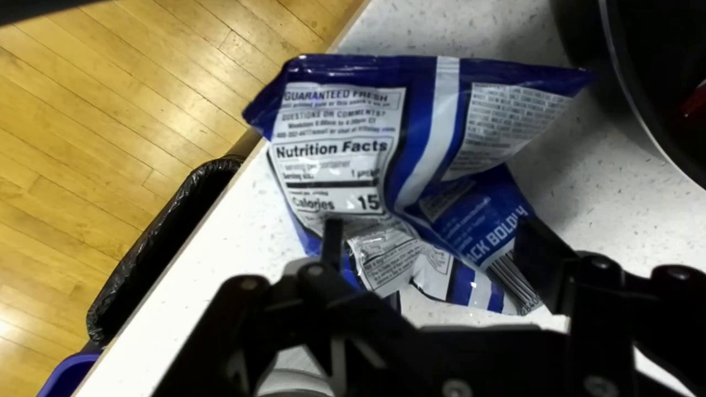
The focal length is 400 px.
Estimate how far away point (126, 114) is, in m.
0.991
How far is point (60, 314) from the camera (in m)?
1.179
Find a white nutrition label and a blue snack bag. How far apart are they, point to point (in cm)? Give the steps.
White nutrition label: at (337, 123), depth ~ 14.0 cm
Blue snack bag: at (393, 131), depth ~ 13.2 cm
Difference across the image ~ 1.9 cm
Depth difference = 14.0 - 13.2 = 0.8 cm
Distance = sqrt(difference across the image**2 + depth difference**2) = sqrt(1.9**2 + 0.8**2) = 2.1 cm
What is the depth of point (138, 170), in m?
1.046
